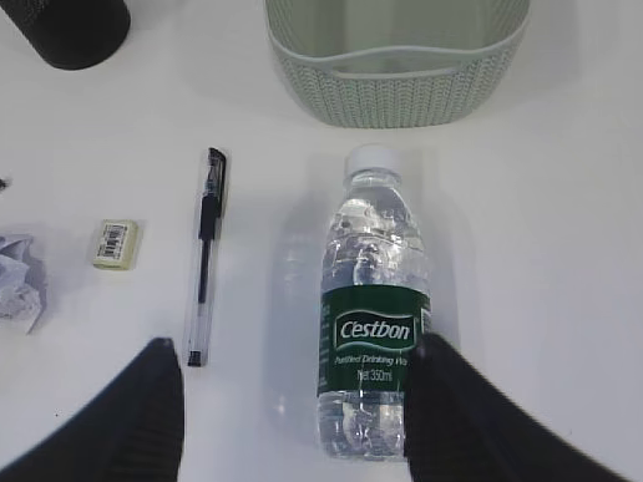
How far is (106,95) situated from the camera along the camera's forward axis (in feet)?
1.50

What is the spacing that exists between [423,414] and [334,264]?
232mm

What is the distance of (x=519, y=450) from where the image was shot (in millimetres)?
80

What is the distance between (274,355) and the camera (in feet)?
1.21

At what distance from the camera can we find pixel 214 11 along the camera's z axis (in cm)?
47.6

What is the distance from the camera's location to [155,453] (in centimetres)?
9.9

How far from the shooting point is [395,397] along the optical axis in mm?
299

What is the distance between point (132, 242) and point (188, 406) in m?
0.12

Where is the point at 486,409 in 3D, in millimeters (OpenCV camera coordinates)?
(24, 24, 90)

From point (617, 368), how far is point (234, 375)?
21.5cm

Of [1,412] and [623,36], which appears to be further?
[623,36]

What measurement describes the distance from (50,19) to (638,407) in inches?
17.39

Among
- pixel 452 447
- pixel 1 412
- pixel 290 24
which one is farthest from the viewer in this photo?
pixel 290 24

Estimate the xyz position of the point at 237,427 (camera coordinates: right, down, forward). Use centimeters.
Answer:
(-4.9, 10.8, 35.6)

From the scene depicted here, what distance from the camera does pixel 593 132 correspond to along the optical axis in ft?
1.31

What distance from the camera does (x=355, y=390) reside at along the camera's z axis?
0.30m

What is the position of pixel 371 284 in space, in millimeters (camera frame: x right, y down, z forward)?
(26, 23, 319)

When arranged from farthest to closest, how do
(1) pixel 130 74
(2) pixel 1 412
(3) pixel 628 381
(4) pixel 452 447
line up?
1. (1) pixel 130 74
2. (2) pixel 1 412
3. (3) pixel 628 381
4. (4) pixel 452 447

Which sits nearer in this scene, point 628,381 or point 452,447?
point 452,447

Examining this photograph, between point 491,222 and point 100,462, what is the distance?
340mm

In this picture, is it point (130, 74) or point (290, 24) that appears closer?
point (290, 24)

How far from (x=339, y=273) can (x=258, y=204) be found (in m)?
0.10

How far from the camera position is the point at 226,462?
35.0 centimetres
